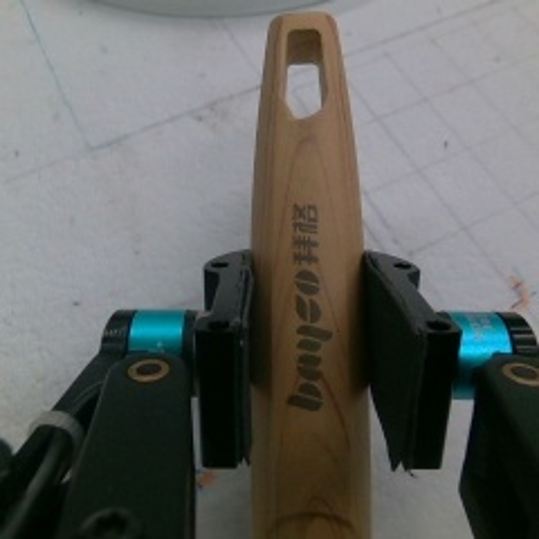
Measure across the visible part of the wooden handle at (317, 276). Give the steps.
Actual span ≈ 2.0 cm
Edges: (257, 276), (360, 276)
Span in the image = 360 − 257 = 103 px
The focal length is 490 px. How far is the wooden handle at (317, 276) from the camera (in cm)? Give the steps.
Distance = focal length × actual span / span in the image = 490 × 2.0 / 103 = 9.5 cm
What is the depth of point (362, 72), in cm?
17.5
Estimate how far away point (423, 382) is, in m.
0.074
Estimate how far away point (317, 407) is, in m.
0.085
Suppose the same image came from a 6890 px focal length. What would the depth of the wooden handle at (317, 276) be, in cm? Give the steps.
Distance = focal length × actual span / span in the image = 6890 × 2.0 / 103 = 133.8 cm
